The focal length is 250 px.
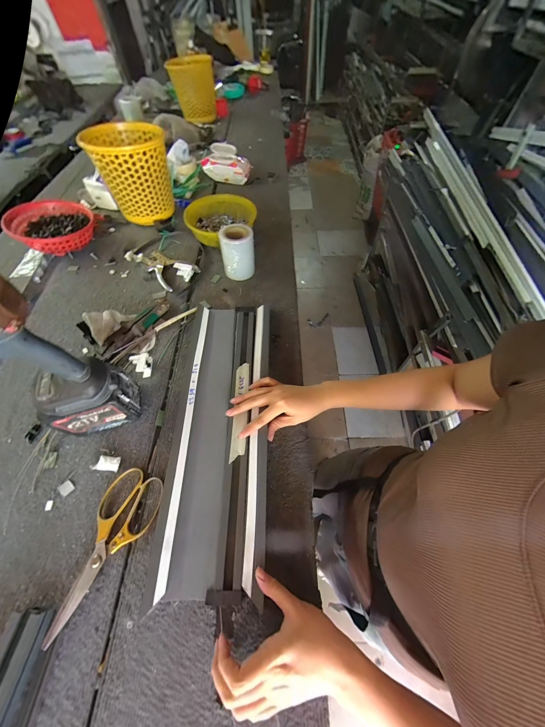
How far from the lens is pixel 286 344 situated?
1.744 ft

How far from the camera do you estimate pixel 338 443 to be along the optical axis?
1520 mm

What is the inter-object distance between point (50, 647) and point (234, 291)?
637mm

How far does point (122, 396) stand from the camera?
1.265 ft

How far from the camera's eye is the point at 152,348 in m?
0.52

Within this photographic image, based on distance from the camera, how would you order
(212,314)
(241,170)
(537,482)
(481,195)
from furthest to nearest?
(481,195) > (241,170) > (212,314) > (537,482)

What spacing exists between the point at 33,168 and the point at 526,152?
9.302 ft

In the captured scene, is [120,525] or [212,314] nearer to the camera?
[120,525]

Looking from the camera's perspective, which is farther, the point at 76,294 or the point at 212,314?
the point at 76,294

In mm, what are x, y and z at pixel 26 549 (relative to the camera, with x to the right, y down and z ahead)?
(-349, 263, 350)

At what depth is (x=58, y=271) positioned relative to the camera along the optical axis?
68.2 centimetres

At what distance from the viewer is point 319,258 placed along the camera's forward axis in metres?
2.63

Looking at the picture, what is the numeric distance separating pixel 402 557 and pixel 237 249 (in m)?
0.60

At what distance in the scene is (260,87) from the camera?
180.8 centimetres

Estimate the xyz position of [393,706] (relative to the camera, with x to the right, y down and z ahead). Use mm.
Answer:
(121, 343, 247)

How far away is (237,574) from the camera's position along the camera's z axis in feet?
1.04

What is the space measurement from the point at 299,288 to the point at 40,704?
233.5 centimetres

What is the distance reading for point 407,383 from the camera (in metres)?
0.40

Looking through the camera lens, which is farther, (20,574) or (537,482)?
(20,574)

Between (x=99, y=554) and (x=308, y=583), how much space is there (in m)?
0.28

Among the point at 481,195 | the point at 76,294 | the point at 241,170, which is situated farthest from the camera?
the point at 481,195

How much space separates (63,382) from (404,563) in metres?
0.47

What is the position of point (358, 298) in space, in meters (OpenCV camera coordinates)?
(0.774, -0.577, 2.215)
